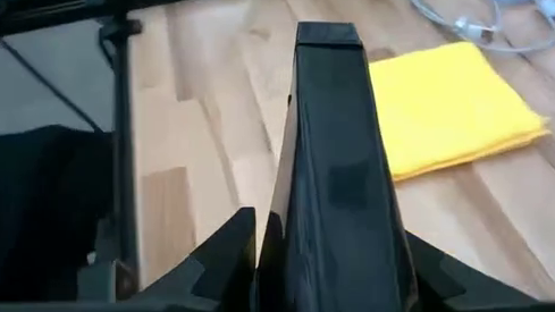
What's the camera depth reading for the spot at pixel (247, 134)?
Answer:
391 millimetres.
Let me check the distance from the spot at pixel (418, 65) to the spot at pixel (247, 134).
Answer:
210 millimetres.
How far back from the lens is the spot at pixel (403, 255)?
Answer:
58 millimetres.
